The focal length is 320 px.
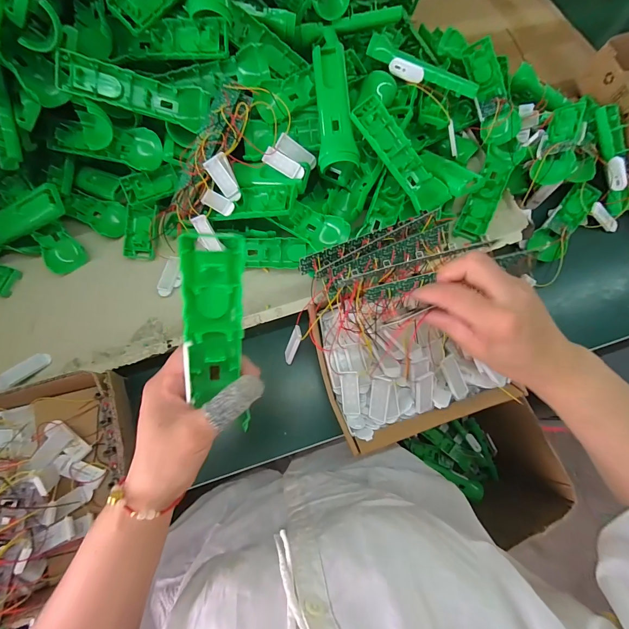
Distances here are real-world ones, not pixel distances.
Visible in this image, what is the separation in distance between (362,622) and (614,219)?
1.991 ft

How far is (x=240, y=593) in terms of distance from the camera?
0.215m

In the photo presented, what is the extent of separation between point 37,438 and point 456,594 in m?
0.426

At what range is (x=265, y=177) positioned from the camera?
16.28 inches

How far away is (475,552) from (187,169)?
18.94 inches

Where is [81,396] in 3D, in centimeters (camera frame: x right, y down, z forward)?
(-27.9, 9.8, 38.8)

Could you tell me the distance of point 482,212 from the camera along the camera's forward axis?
0.453 m

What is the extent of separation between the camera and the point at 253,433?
1.728ft

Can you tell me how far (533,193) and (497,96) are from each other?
0.145m

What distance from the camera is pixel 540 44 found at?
1.862ft

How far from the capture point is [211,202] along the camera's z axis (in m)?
0.405

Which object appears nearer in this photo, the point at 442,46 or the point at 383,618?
the point at 383,618

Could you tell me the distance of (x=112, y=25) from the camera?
38.4 cm

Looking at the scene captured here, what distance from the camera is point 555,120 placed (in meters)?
0.472

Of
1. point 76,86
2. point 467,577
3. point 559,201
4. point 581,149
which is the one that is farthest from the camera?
point 559,201

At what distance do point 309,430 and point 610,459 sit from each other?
379mm

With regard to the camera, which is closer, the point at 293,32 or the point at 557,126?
the point at 293,32

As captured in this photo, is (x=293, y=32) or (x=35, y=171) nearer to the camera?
(x=293, y=32)

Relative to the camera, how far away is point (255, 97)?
0.388 meters

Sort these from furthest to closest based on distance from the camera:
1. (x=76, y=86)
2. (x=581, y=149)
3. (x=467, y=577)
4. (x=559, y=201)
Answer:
(x=559, y=201)
(x=581, y=149)
(x=76, y=86)
(x=467, y=577)

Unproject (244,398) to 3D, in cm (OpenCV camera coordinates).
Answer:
(-5.1, 6.1, 23.5)

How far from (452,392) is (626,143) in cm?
45.2

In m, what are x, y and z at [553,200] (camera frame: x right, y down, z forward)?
(0.370, -0.177, 0.499)
